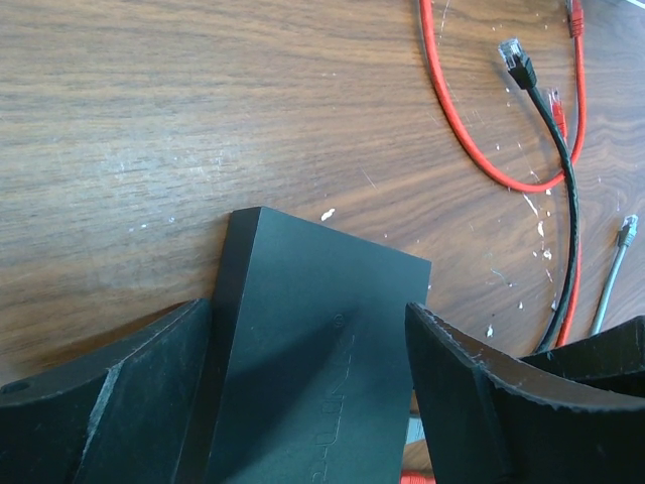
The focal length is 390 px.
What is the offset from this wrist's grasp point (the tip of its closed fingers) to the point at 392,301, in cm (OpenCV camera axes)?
(3.7, 0.1, 3.0)

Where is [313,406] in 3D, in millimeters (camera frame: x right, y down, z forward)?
(-6, 62, 151)

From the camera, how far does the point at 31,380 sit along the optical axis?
7.6cm

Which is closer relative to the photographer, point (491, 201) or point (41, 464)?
point (41, 464)

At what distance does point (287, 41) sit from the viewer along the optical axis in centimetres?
17.7

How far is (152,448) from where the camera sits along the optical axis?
9.7 cm

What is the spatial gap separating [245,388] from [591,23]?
0.484m

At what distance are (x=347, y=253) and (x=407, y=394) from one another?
0.252 feet

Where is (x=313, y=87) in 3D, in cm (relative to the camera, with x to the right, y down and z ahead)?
(-0.7, -7.5, 18.5)

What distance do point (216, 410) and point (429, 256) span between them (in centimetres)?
15.3

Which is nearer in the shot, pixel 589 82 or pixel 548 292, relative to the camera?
pixel 548 292

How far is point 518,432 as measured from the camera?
0.206 ft

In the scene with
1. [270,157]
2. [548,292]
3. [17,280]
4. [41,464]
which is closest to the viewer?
[41,464]

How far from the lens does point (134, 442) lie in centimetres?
8.8

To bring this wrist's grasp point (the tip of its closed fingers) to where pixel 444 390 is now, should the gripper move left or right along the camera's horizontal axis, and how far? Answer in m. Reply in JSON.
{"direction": "right", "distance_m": 0.038}

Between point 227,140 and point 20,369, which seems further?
point 227,140

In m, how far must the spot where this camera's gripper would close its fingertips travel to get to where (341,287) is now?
0.018

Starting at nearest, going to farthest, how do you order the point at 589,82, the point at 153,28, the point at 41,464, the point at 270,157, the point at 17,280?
the point at 41,464 → the point at 17,280 → the point at 153,28 → the point at 270,157 → the point at 589,82

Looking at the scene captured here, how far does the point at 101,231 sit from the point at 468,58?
0.247 metres

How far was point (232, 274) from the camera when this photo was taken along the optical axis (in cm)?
14.3

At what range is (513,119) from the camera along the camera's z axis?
29.8 cm

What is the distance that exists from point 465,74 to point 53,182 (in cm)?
24.4

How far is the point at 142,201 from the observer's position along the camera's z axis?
139 mm

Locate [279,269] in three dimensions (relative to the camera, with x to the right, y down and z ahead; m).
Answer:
(-0.018, 0.009, 0.141)

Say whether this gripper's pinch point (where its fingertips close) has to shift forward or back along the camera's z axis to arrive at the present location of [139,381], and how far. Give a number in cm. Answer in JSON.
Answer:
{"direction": "back", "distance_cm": 5.8}

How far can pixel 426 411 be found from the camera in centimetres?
11.8

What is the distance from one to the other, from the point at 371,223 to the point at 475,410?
0.441 feet
